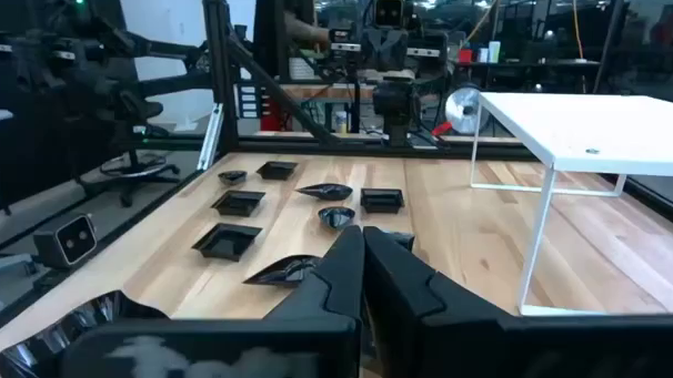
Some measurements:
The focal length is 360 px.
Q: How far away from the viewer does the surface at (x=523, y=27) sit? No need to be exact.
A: approximately 149 in
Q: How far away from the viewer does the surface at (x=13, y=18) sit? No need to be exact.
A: approximately 91 in
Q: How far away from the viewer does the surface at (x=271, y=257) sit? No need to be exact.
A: approximately 16 in
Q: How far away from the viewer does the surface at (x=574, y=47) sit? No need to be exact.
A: approximately 151 in
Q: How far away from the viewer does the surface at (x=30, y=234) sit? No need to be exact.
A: approximately 84 in
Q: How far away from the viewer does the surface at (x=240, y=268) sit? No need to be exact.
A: approximately 16 in
